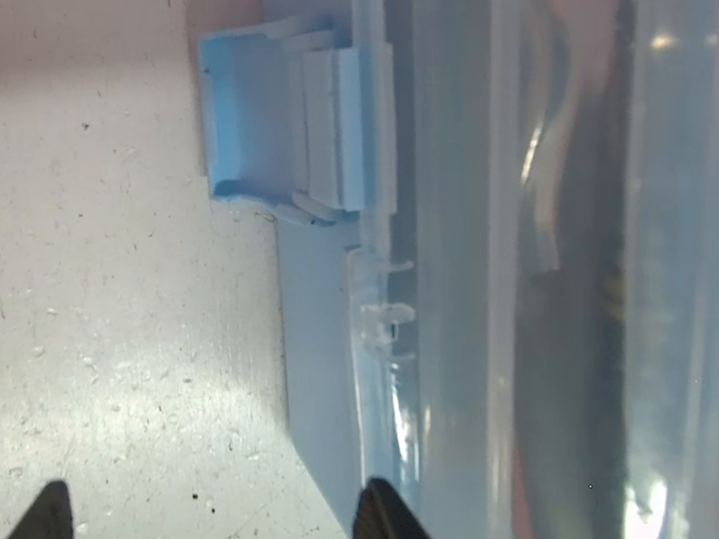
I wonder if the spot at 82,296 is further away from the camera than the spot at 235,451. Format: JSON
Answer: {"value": false}
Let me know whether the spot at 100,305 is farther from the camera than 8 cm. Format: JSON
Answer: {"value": true}
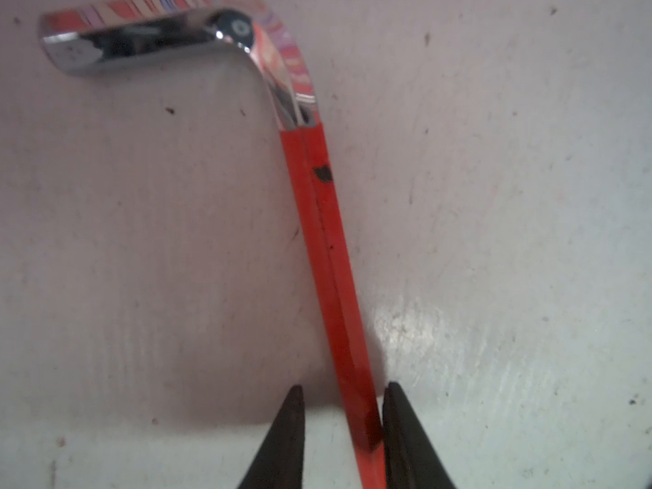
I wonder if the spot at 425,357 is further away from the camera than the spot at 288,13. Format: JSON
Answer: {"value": true}
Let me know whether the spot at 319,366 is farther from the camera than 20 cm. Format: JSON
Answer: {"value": false}
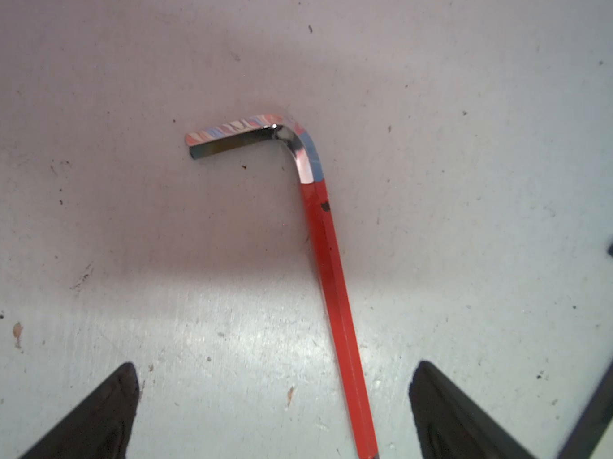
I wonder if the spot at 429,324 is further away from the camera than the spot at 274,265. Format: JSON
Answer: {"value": true}
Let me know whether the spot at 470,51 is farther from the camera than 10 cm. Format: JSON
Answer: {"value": true}
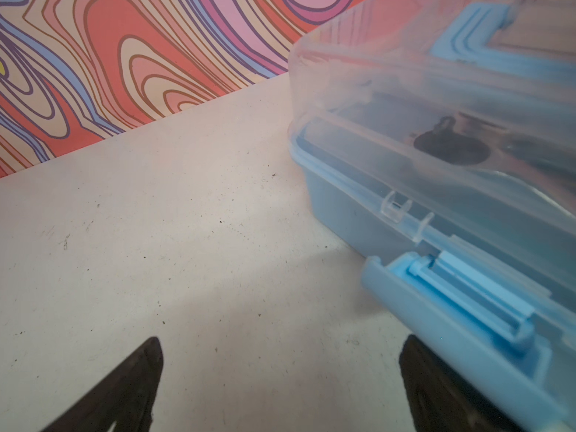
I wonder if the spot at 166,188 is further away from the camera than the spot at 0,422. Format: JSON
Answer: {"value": true}
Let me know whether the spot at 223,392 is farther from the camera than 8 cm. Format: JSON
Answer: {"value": true}
